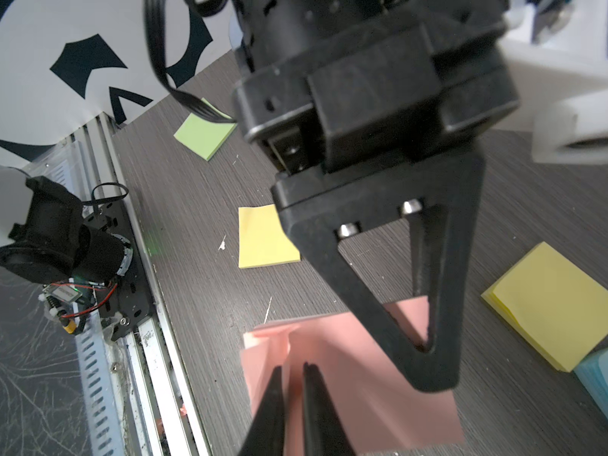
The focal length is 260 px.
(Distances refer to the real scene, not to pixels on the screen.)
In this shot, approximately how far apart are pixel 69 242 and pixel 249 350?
11.56 inches

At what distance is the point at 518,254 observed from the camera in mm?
257

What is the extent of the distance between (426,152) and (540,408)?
266 millimetres

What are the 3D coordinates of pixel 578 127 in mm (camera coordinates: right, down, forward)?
(91, -31, 86)

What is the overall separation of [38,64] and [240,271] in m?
0.47

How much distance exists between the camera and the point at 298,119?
0.205 ft

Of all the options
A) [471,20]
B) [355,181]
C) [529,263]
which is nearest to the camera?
[471,20]

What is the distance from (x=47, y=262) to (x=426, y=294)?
1.132ft

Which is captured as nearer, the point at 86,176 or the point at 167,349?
the point at 167,349

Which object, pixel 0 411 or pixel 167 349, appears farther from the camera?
pixel 0 411

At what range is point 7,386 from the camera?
1.117 feet

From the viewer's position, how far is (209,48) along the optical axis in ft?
1.72

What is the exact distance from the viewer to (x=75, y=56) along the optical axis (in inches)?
16.80

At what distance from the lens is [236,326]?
0.979 feet

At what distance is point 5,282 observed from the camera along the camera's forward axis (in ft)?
1.35

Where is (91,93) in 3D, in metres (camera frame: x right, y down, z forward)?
(-0.398, -0.236, 0.474)

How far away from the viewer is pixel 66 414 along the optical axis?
0.31m

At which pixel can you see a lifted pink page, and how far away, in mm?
(268, 343), 95 mm
